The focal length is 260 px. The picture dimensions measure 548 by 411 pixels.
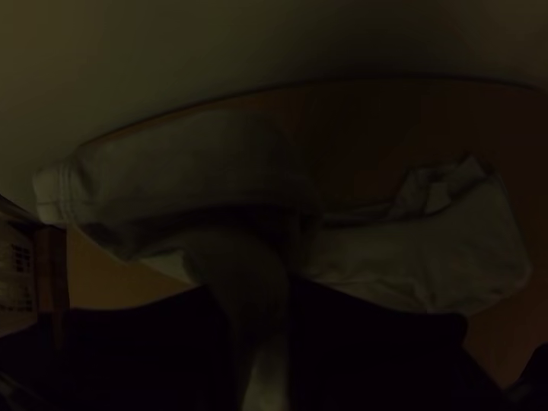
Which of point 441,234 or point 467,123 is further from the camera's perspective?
point 467,123

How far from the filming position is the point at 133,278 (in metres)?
0.29

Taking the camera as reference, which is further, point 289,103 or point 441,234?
point 289,103

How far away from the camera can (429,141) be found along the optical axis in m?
0.33

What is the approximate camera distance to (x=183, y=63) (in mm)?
302

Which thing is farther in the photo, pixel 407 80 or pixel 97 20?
pixel 407 80

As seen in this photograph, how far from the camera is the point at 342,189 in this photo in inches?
12.33

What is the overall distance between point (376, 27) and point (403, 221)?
0.28m

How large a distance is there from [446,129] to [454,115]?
0.05m

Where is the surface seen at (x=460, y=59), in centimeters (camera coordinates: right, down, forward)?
(36.3, -28.1, 35.1)

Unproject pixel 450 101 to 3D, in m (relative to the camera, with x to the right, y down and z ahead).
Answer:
(0.310, -0.182, 0.357)

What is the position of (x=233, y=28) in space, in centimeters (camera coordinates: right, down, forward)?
(-4.8, -22.1, 27.1)

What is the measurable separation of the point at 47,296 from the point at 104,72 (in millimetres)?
697

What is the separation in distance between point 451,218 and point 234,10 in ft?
1.22

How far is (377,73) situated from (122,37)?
1.282ft

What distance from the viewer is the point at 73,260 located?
0.30 metres

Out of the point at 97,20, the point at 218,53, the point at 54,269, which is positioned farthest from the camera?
the point at 54,269

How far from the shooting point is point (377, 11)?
265 mm

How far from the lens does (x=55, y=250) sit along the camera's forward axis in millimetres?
623

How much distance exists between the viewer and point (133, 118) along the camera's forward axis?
14.42 inches

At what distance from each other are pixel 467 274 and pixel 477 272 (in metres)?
0.02

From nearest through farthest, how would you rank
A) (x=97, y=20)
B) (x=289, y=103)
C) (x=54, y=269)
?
(x=97, y=20) < (x=289, y=103) < (x=54, y=269)

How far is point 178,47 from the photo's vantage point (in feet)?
0.91
